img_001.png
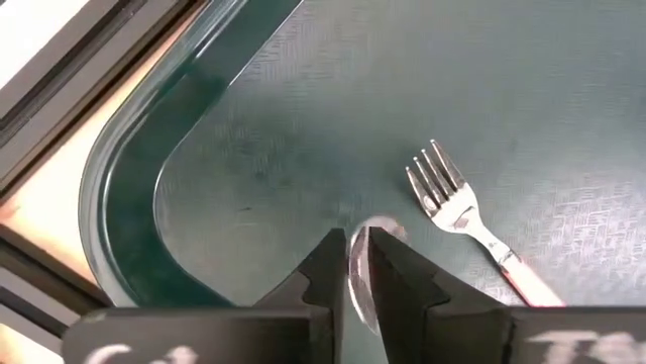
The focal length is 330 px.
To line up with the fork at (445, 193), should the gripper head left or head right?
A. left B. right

B.

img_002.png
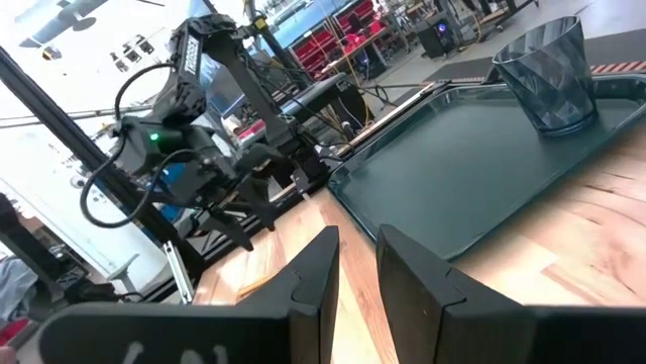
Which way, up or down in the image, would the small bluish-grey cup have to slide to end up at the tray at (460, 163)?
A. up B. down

B.

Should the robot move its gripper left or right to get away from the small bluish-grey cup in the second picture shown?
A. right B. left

B.

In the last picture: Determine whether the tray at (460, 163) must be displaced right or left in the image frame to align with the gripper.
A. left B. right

A.

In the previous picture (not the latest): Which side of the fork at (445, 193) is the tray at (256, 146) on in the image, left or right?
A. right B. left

B.

